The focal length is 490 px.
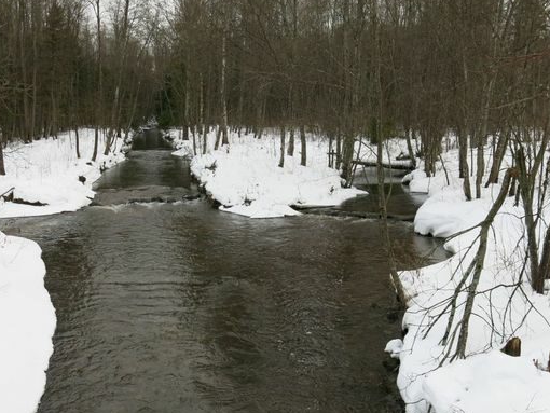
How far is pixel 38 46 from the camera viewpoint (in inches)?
1262

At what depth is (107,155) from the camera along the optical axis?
98.1 feet

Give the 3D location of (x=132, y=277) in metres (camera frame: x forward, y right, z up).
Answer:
(10.04, -2.96, -1.48)

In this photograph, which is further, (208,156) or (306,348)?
(208,156)

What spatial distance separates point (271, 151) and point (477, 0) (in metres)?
14.6

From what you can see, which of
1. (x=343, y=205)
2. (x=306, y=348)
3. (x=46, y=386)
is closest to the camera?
(x=46, y=386)

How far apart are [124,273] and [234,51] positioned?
18.4m

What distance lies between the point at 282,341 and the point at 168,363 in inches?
69.3

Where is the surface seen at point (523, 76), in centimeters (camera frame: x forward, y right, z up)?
(753, 379, 199)

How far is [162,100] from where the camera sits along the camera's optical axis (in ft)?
210

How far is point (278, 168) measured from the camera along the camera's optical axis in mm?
21114

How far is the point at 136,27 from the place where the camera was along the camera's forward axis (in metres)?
28.1

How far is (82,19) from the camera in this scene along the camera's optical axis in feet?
135

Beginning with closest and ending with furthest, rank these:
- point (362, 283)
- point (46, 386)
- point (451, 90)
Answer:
point (46, 386) < point (362, 283) < point (451, 90)

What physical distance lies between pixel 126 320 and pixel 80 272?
2.88 m

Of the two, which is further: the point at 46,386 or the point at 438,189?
the point at 438,189

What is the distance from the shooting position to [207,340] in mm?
7491

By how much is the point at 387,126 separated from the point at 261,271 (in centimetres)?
2023

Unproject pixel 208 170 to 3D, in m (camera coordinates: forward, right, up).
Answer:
(22.39, -3.06, 1.64)

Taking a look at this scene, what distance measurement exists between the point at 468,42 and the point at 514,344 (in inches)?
441

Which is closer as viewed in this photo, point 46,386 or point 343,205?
point 46,386

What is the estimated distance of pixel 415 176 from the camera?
23.4 m

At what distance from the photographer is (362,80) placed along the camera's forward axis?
27.9 feet
